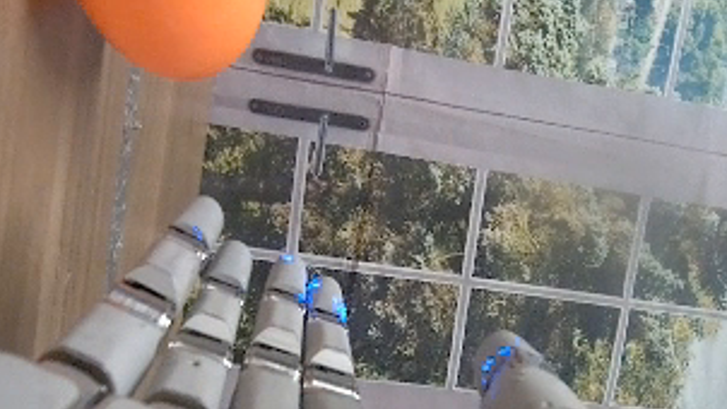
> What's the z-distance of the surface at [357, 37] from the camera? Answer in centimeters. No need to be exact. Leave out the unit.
61
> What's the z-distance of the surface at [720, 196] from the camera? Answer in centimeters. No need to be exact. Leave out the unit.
67
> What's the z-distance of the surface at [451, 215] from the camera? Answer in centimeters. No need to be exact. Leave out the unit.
62
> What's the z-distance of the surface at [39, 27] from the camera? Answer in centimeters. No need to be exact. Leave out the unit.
20
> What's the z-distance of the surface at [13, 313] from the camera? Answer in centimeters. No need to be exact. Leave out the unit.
20
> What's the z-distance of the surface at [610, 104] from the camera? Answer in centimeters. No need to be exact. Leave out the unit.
65
